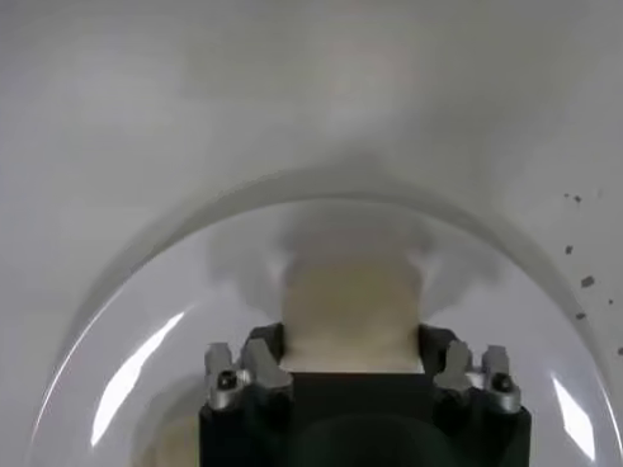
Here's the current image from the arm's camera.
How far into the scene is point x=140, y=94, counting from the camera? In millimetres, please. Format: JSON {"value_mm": 244}
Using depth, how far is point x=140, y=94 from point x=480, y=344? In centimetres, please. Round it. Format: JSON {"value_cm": 24}
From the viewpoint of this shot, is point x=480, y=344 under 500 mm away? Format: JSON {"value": true}
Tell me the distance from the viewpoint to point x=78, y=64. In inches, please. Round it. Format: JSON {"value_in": 10}
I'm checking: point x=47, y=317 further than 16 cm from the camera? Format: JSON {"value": true}
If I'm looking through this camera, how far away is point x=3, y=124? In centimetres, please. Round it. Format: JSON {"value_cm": 24}
